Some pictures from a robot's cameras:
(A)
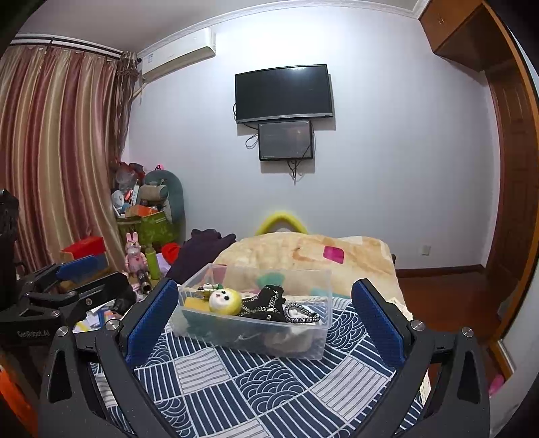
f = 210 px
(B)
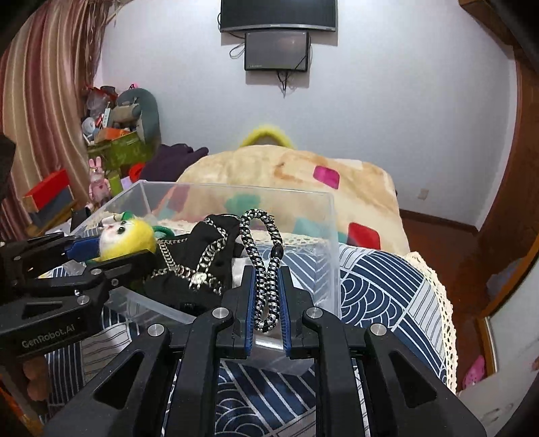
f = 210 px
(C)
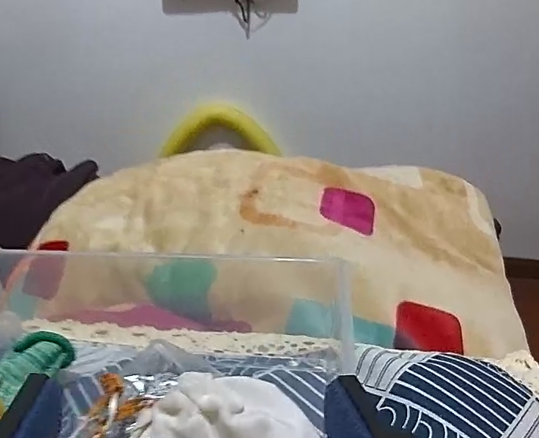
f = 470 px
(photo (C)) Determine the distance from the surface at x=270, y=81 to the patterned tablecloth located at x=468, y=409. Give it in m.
1.32
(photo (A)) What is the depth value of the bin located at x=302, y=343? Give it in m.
0.24
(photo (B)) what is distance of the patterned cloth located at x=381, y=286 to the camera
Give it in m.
0.16
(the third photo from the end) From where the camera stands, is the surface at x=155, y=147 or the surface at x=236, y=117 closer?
surface at x=236, y=117
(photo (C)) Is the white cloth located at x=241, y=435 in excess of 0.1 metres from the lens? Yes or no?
yes
